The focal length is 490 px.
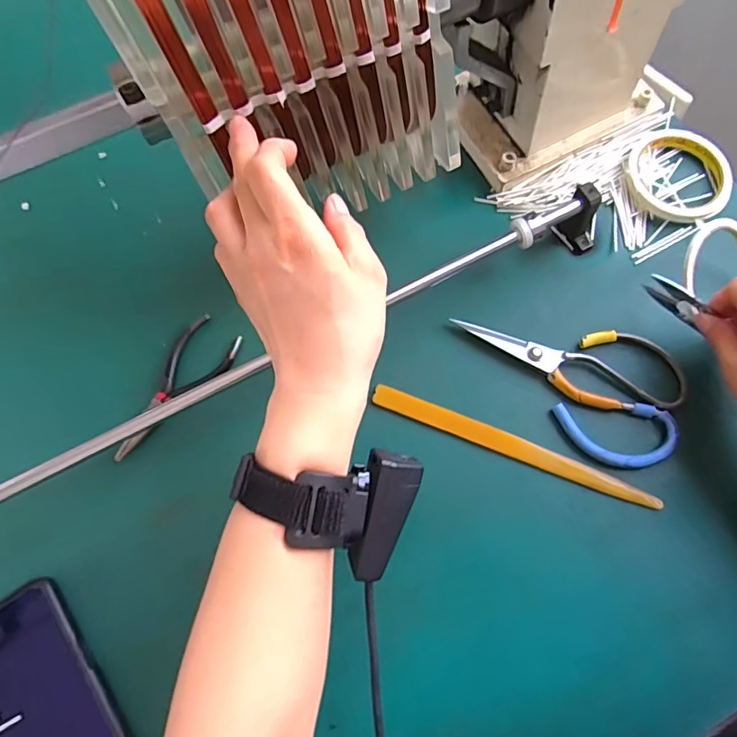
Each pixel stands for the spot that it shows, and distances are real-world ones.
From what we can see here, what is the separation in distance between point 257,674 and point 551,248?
374 millimetres

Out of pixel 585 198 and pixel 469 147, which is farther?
pixel 469 147

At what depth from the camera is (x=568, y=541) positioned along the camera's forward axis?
13.81 inches

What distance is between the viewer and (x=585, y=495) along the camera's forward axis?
1.147 ft

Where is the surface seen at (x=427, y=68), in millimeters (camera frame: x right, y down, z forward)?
(38, -182, 300)

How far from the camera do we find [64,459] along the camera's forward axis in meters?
0.389

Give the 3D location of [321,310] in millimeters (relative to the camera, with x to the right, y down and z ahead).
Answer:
(-21, -28, 240)

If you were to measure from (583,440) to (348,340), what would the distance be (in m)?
0.216

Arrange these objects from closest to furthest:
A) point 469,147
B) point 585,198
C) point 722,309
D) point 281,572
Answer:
point 281,572
point 722,309
point 585,198
point 469,147

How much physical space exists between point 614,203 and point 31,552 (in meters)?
0.539

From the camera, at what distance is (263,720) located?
0.726 feet

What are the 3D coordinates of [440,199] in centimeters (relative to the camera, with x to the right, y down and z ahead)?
(6.9, -15.5, 45.0)

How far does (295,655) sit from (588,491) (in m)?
0.232

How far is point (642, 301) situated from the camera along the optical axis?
0.393 m

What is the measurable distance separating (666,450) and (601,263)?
6.63 inches

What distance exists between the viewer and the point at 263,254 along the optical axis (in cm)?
24.3

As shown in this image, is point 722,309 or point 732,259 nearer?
point 722,309

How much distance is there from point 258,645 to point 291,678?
2.8cm

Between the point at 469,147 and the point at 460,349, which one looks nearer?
the point at 460,349

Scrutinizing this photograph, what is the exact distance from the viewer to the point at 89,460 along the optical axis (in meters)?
0.393

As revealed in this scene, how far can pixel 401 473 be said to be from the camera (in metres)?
0.275

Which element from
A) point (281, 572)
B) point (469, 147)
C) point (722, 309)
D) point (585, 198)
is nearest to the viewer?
point (281, 572)

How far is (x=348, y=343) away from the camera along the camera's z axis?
0.243 meters
